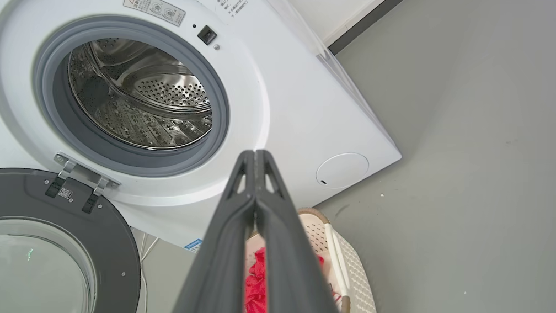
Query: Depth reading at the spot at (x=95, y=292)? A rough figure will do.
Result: The distance between the lens and the spot at (x=95, y=292) is 515 mm.
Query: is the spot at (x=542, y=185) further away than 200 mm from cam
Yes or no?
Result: Yes.
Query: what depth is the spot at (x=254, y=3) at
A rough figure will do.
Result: Seen from the camera, the spot at (x=254, y=3) lies at a depth of 357 mm.
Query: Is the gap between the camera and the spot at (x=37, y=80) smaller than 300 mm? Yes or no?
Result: No.
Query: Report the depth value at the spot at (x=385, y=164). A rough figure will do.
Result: In camera coordinates, the spot at (x=385, y=164) has a depth of 625 mm.
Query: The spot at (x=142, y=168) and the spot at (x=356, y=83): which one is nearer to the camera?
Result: Of the spot at (x=142, y=168) and the spot at (x=356, y=83), the one in front from the camera's view is the spot at (x=142, y=168).
